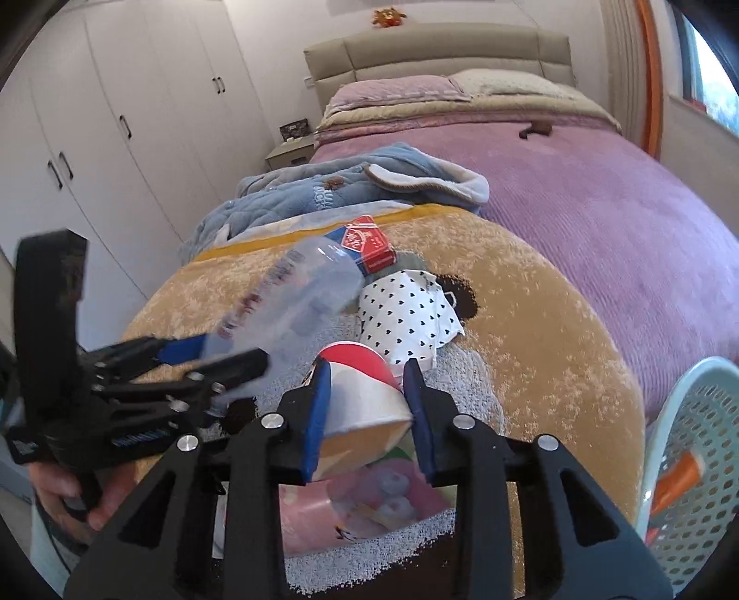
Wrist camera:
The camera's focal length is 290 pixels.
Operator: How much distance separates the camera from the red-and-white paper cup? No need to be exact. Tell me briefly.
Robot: 4 inches, roughly.
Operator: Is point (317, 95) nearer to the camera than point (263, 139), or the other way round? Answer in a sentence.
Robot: Point (317, 95) is closer to the camera.
